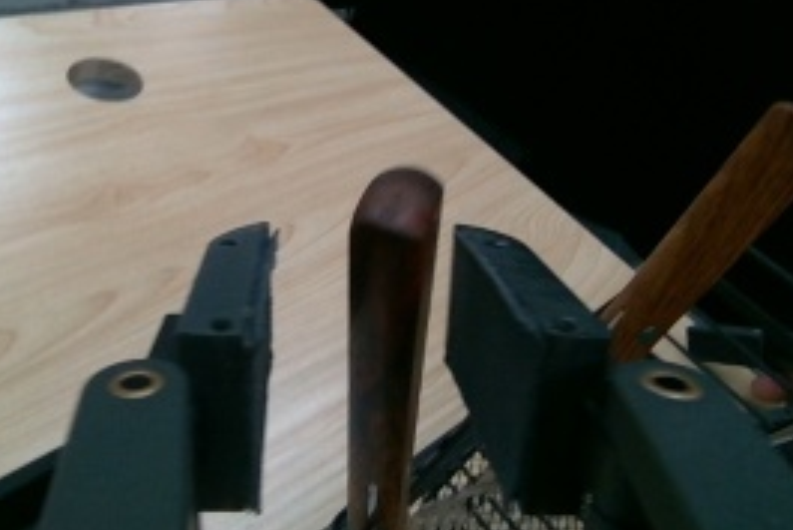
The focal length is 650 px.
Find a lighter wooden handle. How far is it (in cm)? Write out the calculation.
Position in the image: (728, 220)
Edge pixels: (690, 206), (741, 253)
Size in the image = sqrt((741 - 690)^2 + (253 - 206)^2) = 69 px
Actual size: about 1.5 cm
Depth = focal length * actual size / size in the image = 650 * 1.5 / 69 = 14.1 cm
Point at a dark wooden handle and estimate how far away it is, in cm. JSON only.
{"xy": [390, 333], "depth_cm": 9.3}
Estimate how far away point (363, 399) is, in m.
0.10
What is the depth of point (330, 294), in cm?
35.9
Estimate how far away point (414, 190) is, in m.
0.09
